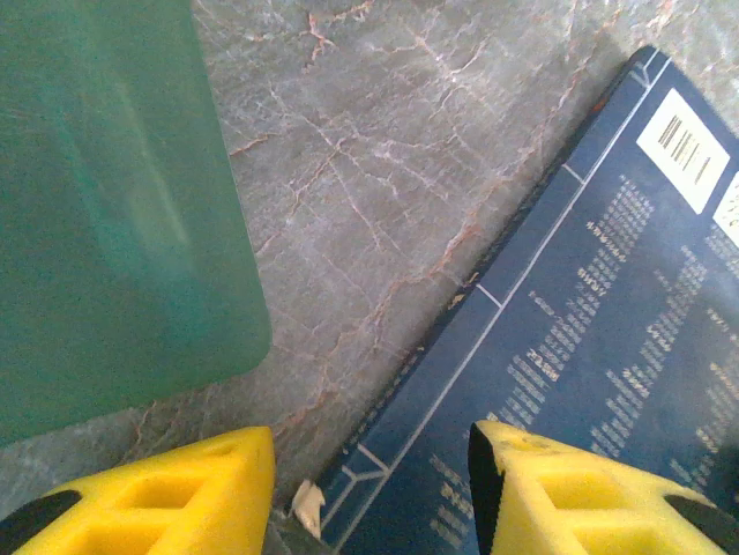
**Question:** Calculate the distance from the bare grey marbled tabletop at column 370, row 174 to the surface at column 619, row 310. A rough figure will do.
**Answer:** 82 millimetres

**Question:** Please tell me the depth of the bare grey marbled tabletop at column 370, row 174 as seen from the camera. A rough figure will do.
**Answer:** 121 millimetres

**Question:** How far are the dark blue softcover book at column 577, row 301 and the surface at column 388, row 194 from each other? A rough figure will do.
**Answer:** 60 millimetres

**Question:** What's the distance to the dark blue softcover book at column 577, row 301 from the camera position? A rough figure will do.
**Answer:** 126 millimetres

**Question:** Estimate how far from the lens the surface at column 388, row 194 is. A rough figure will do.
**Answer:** 122 millimetres

